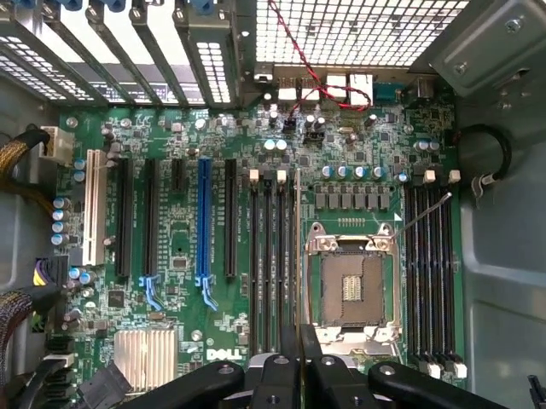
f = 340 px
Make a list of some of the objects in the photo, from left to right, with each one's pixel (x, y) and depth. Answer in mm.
- black cable: [47, 367]; 233 mm
- white PCI slot: [95, 182]; 248 mm
- black RAM slot: [124, 169]; 257 mm
- silver heatsink: [148, 359]; 250 mm
- black RAM slot: [152, 175]; 258 mm
- black RAM slot: [178, 165]; 258 mm
- blue PCI slot: [203, 278]; 249 mm
- green motherboard: [210, 217]; 264 mm
- black RAM slot: [230, 167]; 261 mm
- black RAM slot: [254, 205]; 263 mm
- black RAM slot: [281, 192]; 264 mm
- black RAM slot: [292, 231]; 266 mm
- black RAM slot: [410, 210]; 270 mm
- black RAM slot: [422, 242]; 266 mm
- black RAM slot: [434, 195]; 270 mm
- black RAM slot: [448, 241]; 268 mm
- black cable: [505, 146]; 223 mm

